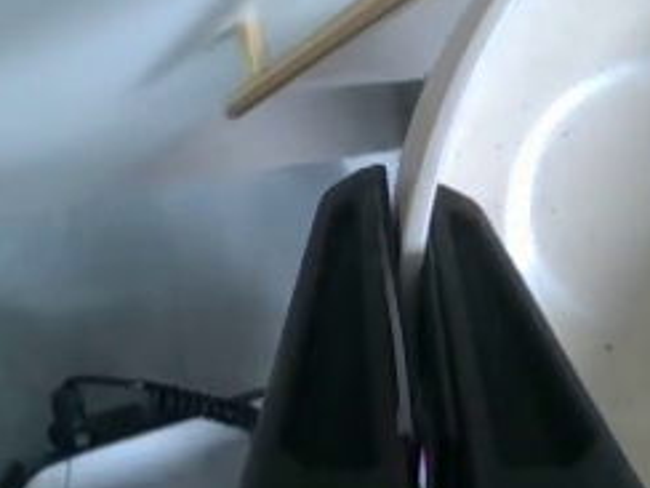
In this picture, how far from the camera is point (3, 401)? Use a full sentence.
Measured from the camera, point (3, 401) is 810 millimeters away.
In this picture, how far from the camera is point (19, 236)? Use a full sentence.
Measured from the camera, point (19, 236) is 824 millimeters away.
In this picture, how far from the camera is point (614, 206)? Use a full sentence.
Measured from the camera, point (614, 206) is 159 millimeters away.
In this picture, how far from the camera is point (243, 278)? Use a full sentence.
Measured from the camera, point (243, 278) is 932 millimeters away.
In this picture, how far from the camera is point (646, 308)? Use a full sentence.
Measured from the camera, point (646, 308) is 164 millimeters away.
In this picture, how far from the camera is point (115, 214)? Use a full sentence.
Measured from the camera, point (115, 214) is 866 millimeters away.
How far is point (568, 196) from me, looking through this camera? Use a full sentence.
In camera coordinates, point (568, 196) has a depth of 157 millimeters.
